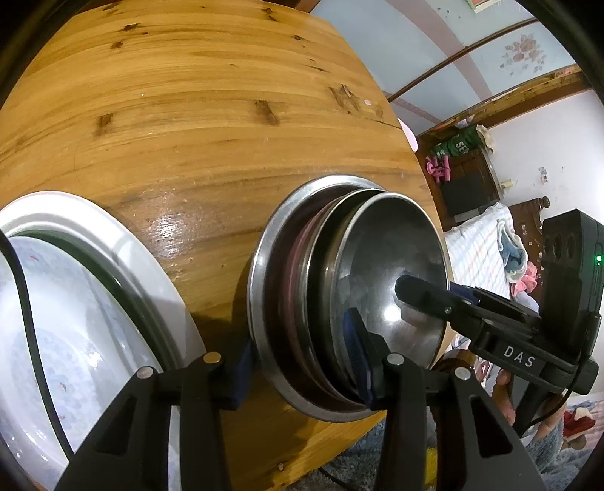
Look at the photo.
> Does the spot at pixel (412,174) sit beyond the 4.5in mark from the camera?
yes
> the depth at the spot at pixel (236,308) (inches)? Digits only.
5.5
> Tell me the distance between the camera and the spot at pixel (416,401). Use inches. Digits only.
2.0
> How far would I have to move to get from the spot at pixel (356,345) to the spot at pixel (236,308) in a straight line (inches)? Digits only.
3.2
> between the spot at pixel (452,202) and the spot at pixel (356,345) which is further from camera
spot at pixel (452,202)
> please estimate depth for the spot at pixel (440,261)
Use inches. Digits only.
5.6
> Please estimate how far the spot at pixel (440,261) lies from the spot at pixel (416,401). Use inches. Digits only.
4.6
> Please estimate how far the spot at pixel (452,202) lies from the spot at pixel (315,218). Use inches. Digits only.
88.2
